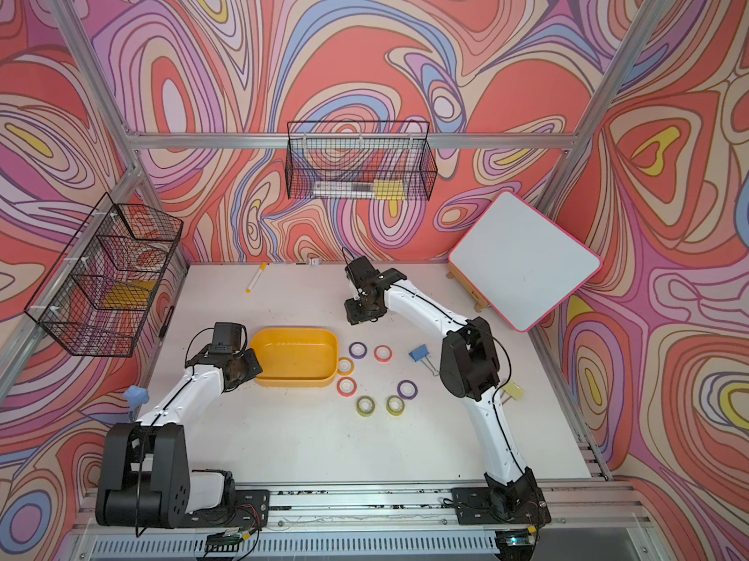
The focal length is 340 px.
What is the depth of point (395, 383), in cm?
93.6
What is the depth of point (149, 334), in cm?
105.3
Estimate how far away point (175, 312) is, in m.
1.104
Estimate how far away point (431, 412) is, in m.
0.907
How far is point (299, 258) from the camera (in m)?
1.256
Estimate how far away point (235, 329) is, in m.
0.739
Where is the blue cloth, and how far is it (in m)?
(136, 396), 0.670 m
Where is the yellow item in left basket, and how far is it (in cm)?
(129, 294), 72.5 cm
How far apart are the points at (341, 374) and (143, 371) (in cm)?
58.6
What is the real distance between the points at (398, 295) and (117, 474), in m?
0.535
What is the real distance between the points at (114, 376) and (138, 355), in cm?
11.9
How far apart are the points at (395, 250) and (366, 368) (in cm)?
46.7
